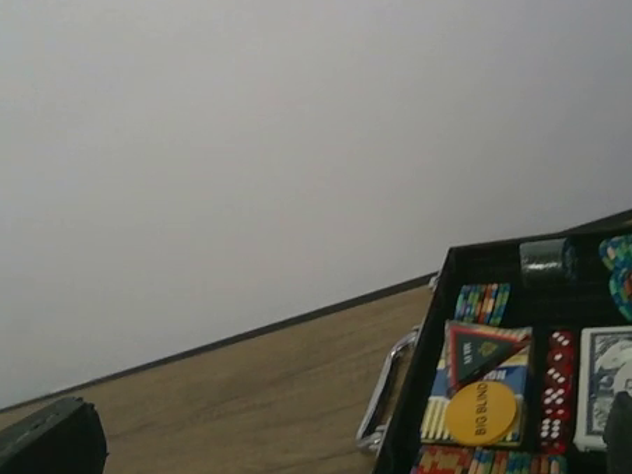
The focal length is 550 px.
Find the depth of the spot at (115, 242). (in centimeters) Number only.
58.3
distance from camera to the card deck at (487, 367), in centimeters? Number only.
36.6
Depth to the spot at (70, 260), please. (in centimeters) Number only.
60.5
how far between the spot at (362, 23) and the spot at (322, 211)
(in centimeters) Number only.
17.9
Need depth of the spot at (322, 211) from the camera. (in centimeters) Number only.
53.1
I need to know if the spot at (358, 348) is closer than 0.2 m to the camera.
no
